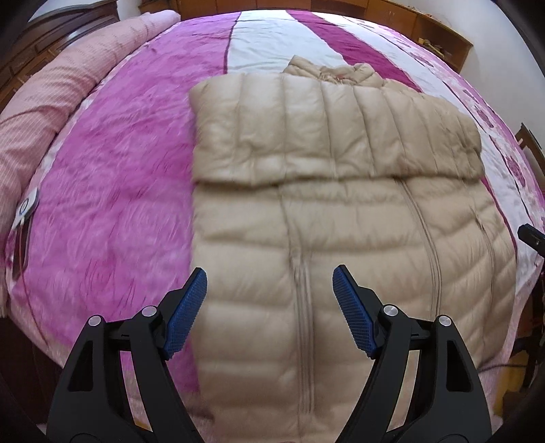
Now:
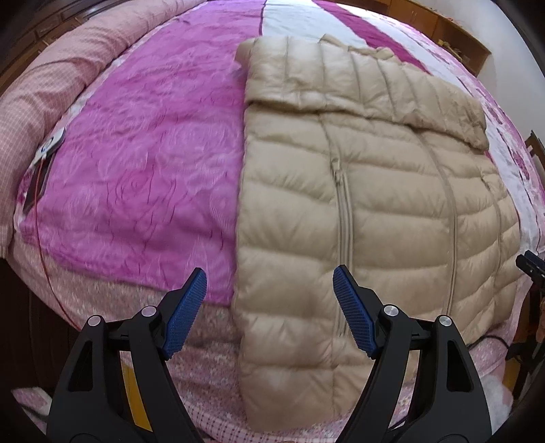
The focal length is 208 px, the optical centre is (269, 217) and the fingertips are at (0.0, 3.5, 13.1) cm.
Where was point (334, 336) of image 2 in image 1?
[300, 394]
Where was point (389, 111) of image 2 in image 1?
[367, 164]
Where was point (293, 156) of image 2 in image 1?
[244, 259]
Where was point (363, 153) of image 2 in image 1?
[330, 238]
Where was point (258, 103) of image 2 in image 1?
[205, 183]
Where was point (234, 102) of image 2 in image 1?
[187, 170]
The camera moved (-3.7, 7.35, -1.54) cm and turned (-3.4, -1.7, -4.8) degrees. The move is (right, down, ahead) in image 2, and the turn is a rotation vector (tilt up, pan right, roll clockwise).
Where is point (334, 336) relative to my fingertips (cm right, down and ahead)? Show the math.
Match in image 1: (300, 394)
Lens distortion: too large to triangulate
Estimated depth ≈ 14.2 cm
Right of the camera ≈ 5.2 cm
Down from the camera ≈ 9.6 cm
From the fingertips = (right, down, depth) - fingertips = (5.2, 9.6, 14.2) - (0.0, 3.5, 13.1) = (5.2, 6.1, 1.1) cm
Is that point where the fingertips would close? no
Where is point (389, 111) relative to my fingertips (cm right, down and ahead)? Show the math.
Match in image 1: (367, 164)
Lens distortion: too large to triangulate
Estimated depth ≈ 20.3 cm
Right of the camera ≈ 14.9 cm
Down from the camera ≈ -13.3 cm
From the fingertips = (right, down, depth) - fingertips = (14.9, -13.3, 20.3) - (0.0, 3.5, 13.1) = (14.9, -16.8, 7.2) cm
Is that point where the fingertips would close? no
